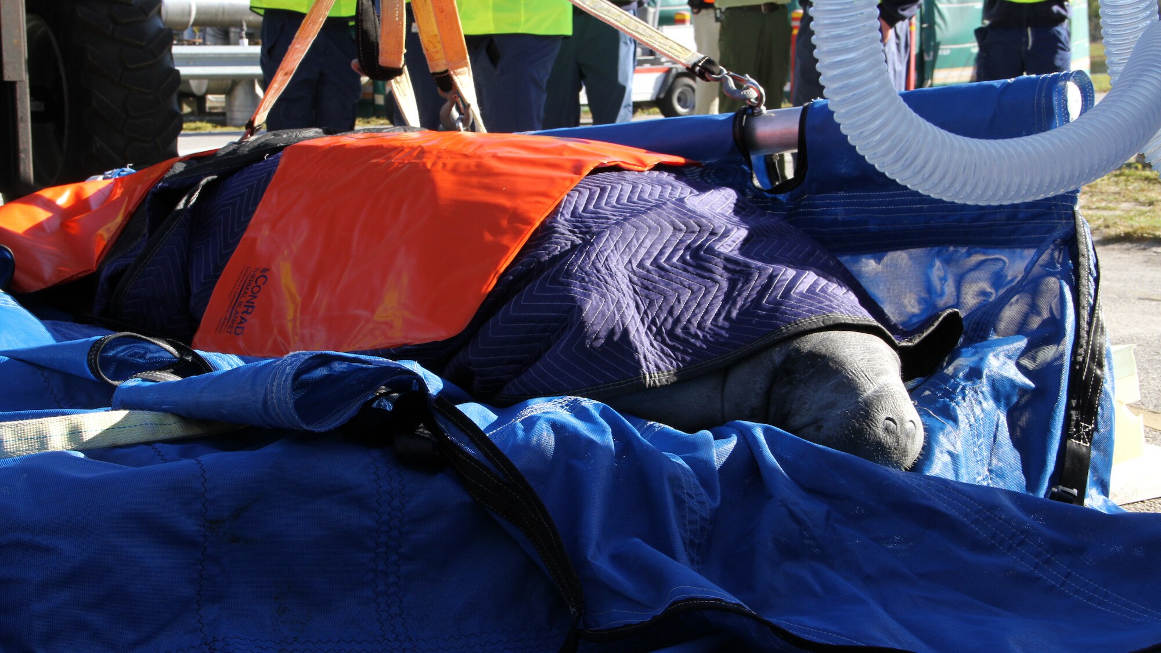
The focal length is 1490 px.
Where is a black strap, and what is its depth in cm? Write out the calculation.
Position in the image: (1083, 375)
Edges: (1074, 503), (1081, 217)
Size in the image = √((1081 − 1074)² + (503 − 217)²) = 286 px
Physical size ≈ 45.6 cm
Depth = focal length × physical size / size in the image = 1490 × 45.6 / 286 = 237.6 cm
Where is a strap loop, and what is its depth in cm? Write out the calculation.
Position in the image: (160, 374)
Edges: (88, 356), (212, 366)
Size in the image = √((212 − 88)² + (366 − 356)²) = 124 px
Physical size ≈ 19.5 cm
Depth = focal length × physical size / size in the image = 1490 × 19.5 / 124 = 234.3 cm
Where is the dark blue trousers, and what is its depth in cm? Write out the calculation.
Position in the image: (493, 78)
Edges: (411, 80), (547, 78)
Size in the image = √((547 − 411)² + (80 − 78)²) = 136 px
Physical size ≈ 41.4 cm
Depth = focal length × physical size / size in the image = 1490 × 41.4 / 136 = 453.6 cm
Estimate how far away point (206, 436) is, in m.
2.121
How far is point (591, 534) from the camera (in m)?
1.931
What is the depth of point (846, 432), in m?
2.153
